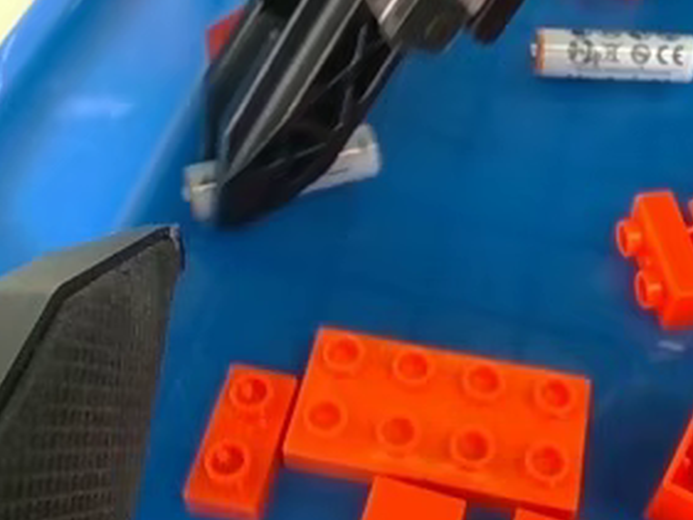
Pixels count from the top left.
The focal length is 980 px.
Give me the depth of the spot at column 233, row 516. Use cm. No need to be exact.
20

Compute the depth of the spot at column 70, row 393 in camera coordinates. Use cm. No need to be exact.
8

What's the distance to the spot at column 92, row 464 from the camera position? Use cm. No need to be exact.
8

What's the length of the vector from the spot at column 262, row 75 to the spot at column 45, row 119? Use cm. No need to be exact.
5

